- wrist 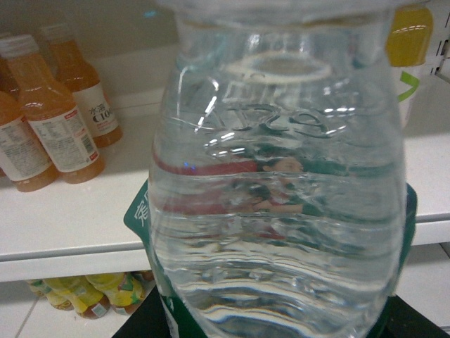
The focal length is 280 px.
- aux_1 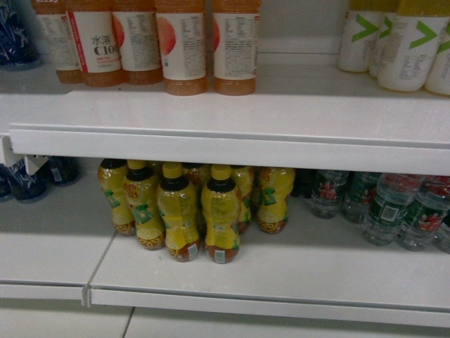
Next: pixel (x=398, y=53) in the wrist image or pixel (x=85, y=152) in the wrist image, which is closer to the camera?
pixel (x=398, y=53) in the wrist image
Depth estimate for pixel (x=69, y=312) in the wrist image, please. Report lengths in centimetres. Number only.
59.1
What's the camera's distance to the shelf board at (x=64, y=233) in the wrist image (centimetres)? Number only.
34.0
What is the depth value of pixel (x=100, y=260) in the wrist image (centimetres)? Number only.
31.5
